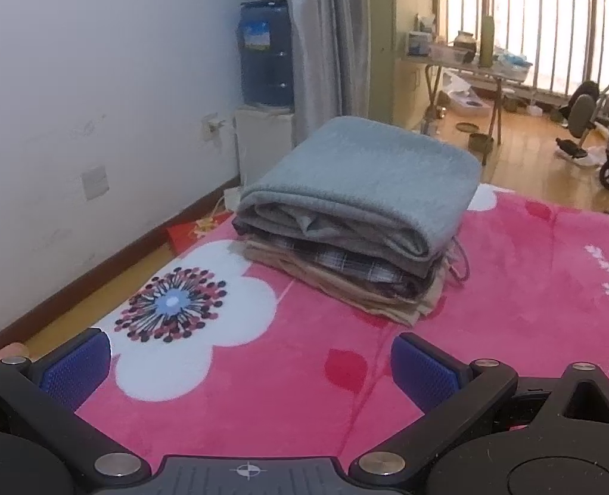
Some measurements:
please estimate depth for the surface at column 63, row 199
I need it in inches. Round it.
The distance between the lens and the surface at column 63, row 199 is 42 in.
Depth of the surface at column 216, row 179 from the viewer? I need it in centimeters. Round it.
The estimated depth of the surface at column 216, row 179 from the camera is 160 cm.
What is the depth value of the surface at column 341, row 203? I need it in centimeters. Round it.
The distance from the camera to the surface at column 341, row 203 is 45 cm.
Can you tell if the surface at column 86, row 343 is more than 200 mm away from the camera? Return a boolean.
False
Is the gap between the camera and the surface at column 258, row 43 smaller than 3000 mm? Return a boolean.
True
